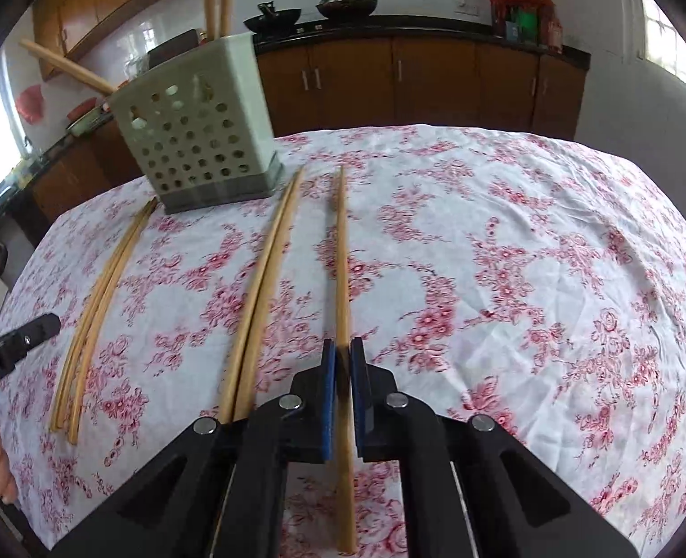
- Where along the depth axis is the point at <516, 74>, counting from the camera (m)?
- Roughly 0.895m
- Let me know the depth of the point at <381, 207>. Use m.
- Roughly 0.201m
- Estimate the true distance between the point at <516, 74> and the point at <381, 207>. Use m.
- Roughly 1.458m
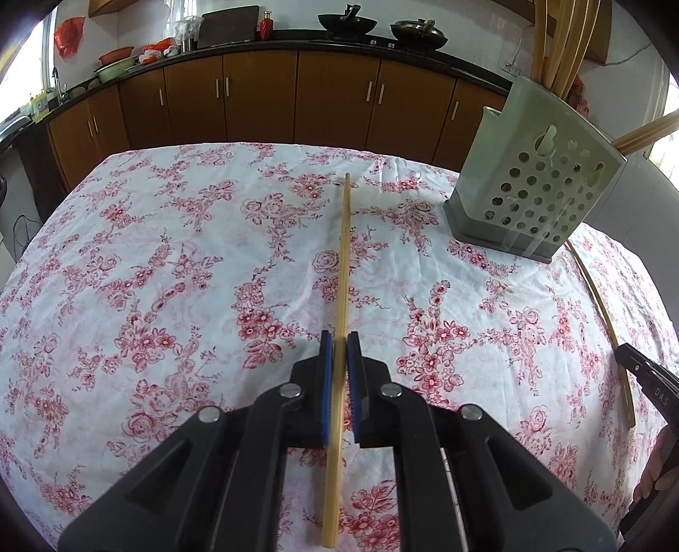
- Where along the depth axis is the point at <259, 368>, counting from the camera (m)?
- Roughly 0.117m
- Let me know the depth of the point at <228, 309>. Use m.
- Roughly 0.134m
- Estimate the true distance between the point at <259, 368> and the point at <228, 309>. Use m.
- Roughly 0.039m
